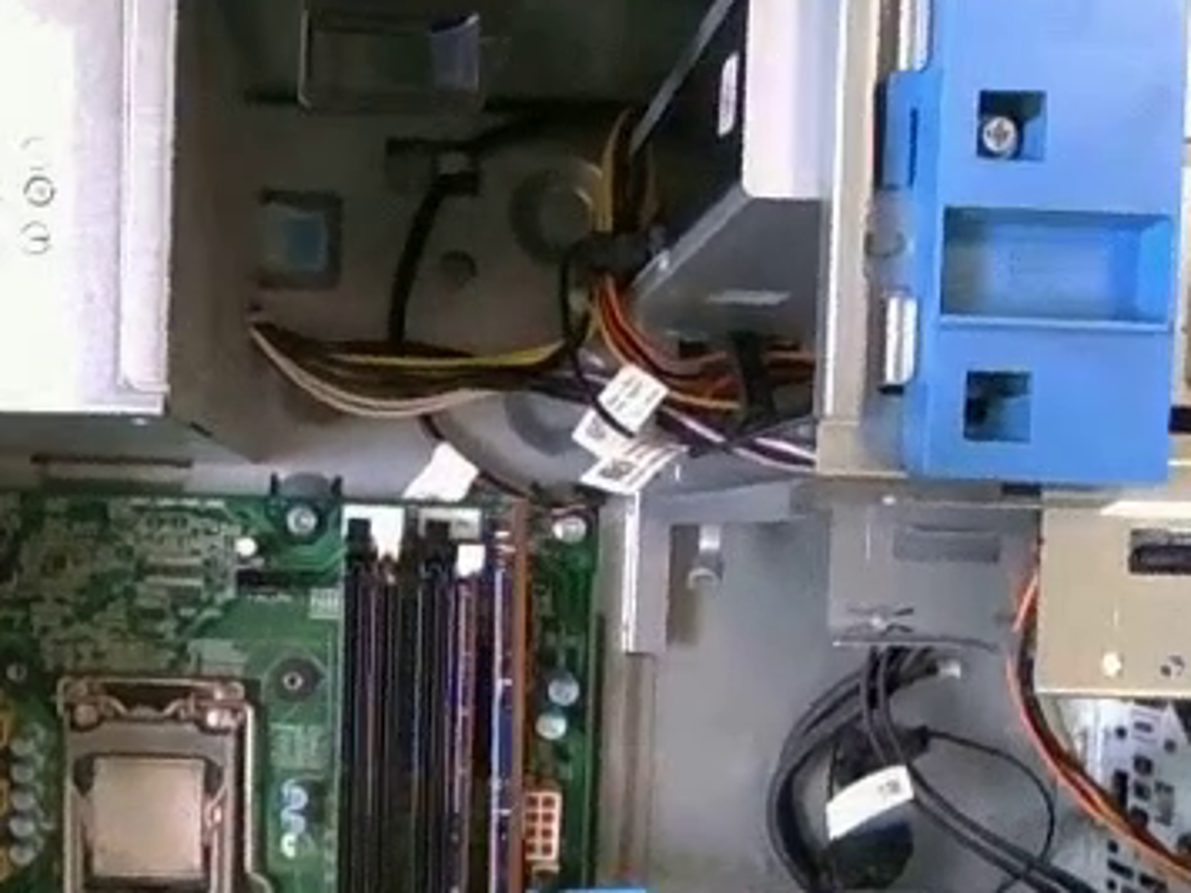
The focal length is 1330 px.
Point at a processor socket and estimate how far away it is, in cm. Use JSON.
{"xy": [155, 747], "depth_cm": 35.6}
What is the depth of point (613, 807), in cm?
37.5
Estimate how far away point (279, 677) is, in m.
0.361
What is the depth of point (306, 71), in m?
0.213
